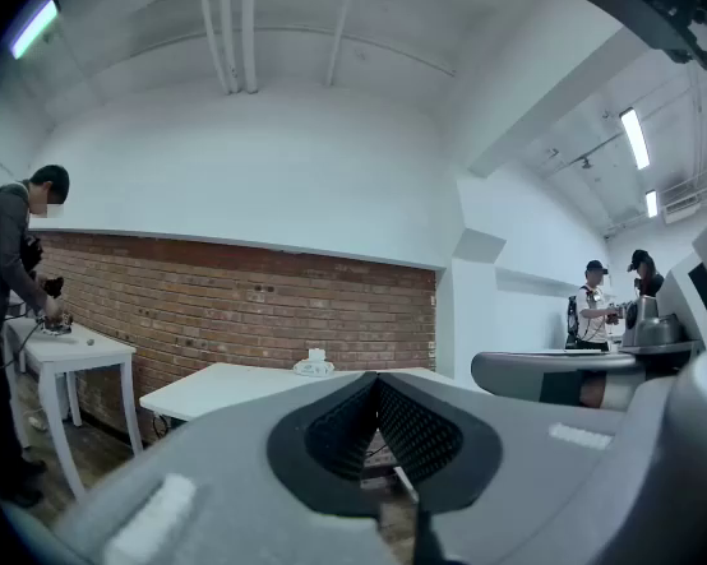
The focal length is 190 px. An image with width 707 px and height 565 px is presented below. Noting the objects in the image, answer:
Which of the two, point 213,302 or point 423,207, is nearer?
point 213,302

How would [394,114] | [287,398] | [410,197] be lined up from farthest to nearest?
[394,114], [410,197], [287,398]

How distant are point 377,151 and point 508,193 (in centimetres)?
135.0

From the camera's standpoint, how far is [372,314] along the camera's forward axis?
1111mm

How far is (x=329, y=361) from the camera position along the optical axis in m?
1.011

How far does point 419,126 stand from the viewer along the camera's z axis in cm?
131.5

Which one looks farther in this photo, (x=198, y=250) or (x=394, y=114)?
(x=394, y=114)

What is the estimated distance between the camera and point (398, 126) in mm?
1261

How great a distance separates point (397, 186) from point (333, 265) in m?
0.650

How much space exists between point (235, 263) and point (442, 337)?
129.5 centimetres

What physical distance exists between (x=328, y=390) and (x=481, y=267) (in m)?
1.363

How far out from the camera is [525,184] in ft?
5.121

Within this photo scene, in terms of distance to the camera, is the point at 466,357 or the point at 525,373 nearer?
the point at 525,373

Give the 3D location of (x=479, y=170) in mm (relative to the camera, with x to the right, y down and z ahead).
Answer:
(874, -806, 1083)

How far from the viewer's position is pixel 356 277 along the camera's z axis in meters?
1.132

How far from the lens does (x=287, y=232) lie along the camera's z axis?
3.126 ft

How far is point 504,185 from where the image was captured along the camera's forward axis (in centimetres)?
142.7

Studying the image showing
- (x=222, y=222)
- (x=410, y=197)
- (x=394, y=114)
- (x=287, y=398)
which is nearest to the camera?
(x=287, y=398)

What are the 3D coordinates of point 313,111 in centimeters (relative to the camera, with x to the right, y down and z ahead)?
(-32.2, -125.7, 114.2)

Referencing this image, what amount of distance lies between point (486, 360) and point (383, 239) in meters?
0.993

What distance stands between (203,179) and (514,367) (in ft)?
4.666

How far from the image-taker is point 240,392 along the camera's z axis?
0.568m

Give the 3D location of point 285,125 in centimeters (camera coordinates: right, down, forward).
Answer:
(-48.3, -105.9, 107.1)
